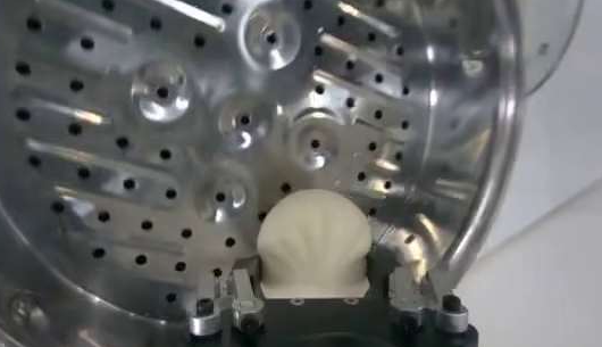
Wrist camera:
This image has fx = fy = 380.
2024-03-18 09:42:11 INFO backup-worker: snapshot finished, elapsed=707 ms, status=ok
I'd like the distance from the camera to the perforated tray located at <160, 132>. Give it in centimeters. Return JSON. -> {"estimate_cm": 21.5}
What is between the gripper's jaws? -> A smooth, rounded, cream-coloured object is between the gripper's jaws.
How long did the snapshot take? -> The snapshot took 707 ms.
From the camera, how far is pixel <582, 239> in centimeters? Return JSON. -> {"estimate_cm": 50.5}
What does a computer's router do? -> A router passes data between networks, such as a home network and the internet.
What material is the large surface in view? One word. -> Metal
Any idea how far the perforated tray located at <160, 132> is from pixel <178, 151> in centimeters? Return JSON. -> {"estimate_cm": 1.5}
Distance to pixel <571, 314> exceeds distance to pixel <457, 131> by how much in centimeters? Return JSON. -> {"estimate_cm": 18.0}
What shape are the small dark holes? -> The small dark holes are round.
